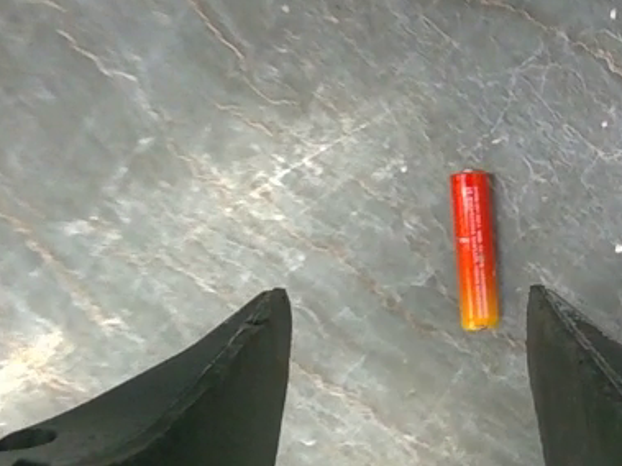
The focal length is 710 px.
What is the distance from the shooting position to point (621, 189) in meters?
0.181

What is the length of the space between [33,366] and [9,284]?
28mm

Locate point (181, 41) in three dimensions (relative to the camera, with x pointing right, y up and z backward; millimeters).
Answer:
(-38, 58, -220)

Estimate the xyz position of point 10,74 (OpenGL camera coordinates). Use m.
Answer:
(-0.094, 0.051, -0.240)

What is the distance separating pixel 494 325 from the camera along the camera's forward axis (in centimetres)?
19.3

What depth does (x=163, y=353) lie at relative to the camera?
0.231 m

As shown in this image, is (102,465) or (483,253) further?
(483,253)

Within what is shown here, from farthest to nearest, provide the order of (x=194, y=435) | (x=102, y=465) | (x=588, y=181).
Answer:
(x=588, y=181)
(x=194, y=435)
(x=102, y=465)

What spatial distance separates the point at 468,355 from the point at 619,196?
0.061 meters

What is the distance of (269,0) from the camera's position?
0.688ft

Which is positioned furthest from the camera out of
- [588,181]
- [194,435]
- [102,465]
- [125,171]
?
[125,171]

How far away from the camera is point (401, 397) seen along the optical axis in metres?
0.207

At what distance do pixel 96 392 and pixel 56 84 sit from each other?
99 millimetres

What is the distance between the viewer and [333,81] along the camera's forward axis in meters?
0.205

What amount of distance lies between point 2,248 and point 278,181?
0.321 feet

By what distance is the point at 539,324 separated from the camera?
0.131 m

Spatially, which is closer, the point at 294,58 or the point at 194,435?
the point at 194,435

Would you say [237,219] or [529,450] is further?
[237,219]

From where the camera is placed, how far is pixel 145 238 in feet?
0.752

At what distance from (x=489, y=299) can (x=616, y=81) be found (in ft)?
0.223

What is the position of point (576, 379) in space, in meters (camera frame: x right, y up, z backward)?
(0.038, -0.021, -0.098)

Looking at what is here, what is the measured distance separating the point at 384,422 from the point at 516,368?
42 millimetres

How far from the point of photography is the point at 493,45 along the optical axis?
0.622 ft
